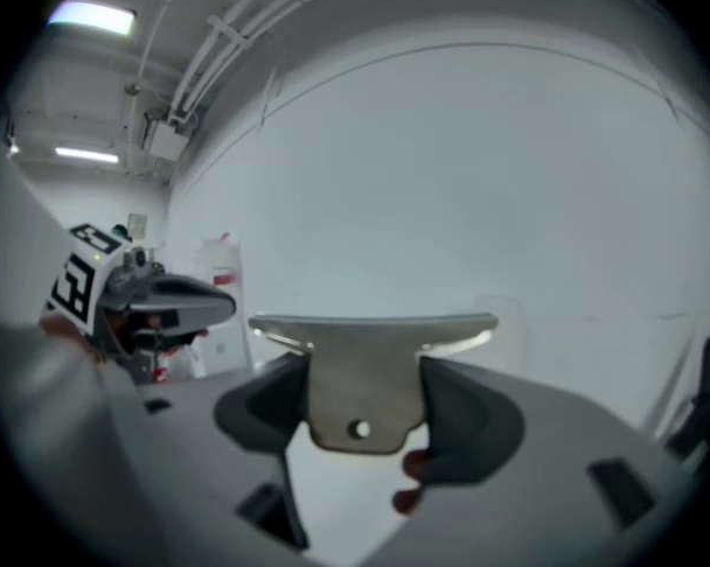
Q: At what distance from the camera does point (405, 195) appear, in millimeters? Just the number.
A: 497
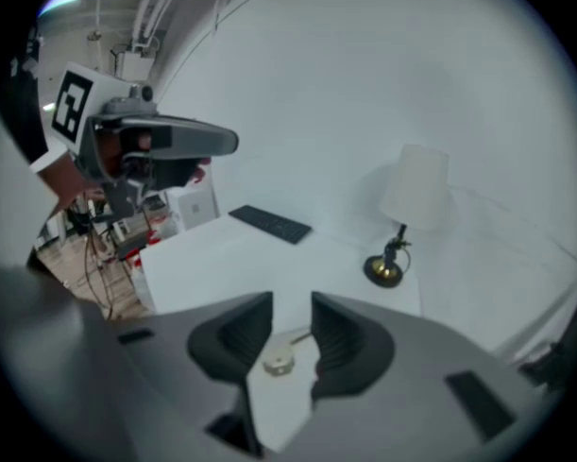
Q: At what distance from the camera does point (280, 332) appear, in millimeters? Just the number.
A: 272
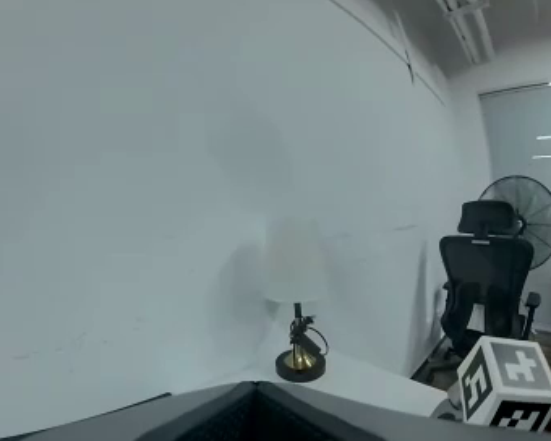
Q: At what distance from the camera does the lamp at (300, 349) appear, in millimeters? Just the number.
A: 542
